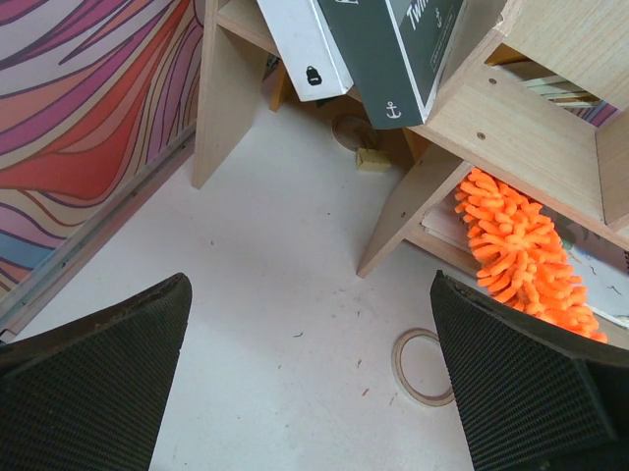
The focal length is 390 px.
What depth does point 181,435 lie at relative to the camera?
1.219 feet

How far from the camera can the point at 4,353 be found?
7.3 cm

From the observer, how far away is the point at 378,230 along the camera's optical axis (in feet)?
1.734

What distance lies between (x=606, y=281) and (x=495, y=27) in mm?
364

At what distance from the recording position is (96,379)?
0.085 meters

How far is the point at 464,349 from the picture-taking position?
11.6 cm

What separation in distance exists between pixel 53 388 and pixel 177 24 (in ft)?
1.610

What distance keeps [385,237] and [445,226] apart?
7.3 cm

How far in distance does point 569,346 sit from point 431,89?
0.806 ft

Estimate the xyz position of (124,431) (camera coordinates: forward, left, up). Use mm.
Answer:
(97, 48, -50)

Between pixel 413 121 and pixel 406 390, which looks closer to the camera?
pixel 413 121

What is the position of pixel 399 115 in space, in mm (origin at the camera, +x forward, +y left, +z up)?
(277, -61, 86)

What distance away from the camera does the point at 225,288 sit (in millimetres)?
459

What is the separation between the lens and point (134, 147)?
0.514 metres

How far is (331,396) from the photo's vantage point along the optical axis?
433 mm

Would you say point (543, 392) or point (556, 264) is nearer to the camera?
point (543, 392)

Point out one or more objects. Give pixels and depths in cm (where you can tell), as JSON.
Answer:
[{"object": "shelf", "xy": [398, 218], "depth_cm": 45.8}, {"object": "tape ring", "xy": [423, 366]}]

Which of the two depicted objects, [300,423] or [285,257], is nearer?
[300,423]
